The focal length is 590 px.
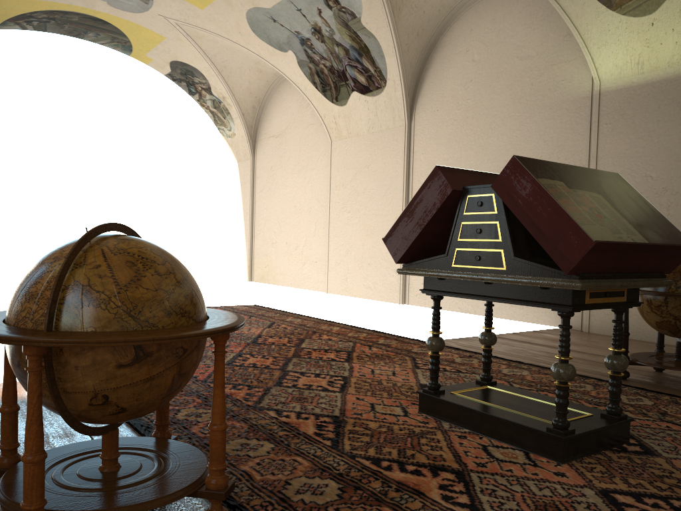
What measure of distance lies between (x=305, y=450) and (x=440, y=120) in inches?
410

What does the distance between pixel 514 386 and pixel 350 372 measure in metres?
1.65

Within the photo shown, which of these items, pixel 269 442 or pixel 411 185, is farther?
pixel 411 185

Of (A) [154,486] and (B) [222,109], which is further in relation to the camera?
(B) [222,109]

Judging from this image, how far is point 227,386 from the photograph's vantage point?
17.8ft

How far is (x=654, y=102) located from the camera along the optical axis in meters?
9.11

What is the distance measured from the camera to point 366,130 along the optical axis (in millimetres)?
14919

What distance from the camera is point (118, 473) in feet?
9.29

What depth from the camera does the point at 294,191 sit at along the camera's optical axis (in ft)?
59.1

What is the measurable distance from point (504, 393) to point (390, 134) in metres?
10.3

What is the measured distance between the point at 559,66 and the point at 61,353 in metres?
10.4

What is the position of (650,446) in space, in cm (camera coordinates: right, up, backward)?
(216, -125, -411)

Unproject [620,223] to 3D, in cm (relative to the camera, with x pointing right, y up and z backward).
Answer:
(176, 27, -370)

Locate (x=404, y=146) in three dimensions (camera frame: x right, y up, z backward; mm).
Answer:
(1499, 2831, -13773)

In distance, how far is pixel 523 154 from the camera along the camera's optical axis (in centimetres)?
1118

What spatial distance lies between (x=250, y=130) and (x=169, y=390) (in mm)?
17959

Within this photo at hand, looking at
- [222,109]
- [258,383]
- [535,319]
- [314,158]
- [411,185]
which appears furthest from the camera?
[222,109]

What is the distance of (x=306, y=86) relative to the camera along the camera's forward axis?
1584cm

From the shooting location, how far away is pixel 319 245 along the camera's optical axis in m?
16.9

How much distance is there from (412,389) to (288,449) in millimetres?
1985

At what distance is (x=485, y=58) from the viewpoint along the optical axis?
11928 mm

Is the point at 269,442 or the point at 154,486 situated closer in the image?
the point at 154,486

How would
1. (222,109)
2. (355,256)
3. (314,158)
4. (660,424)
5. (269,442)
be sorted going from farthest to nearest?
(222,109) → (314,158) → (355,256) → (660,424) → (269,442)
